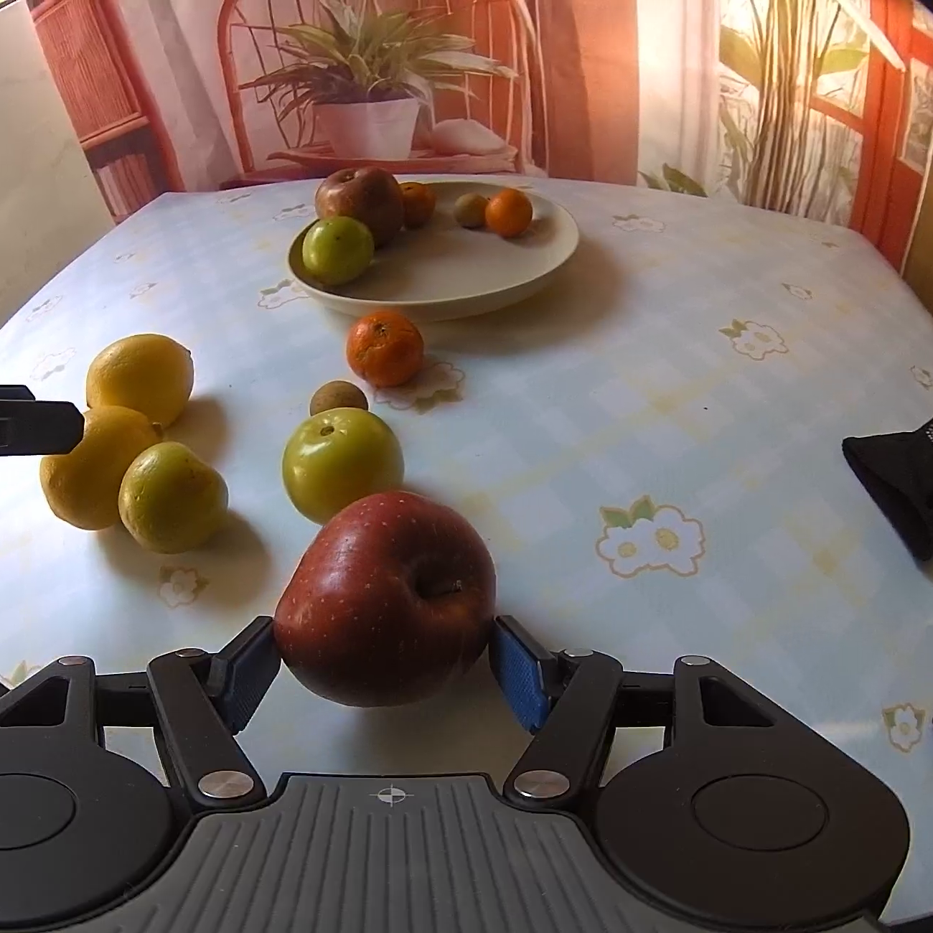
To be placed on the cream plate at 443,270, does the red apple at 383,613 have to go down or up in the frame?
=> up
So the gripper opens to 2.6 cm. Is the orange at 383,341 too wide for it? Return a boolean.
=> True
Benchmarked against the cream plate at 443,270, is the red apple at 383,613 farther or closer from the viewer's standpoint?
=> closer
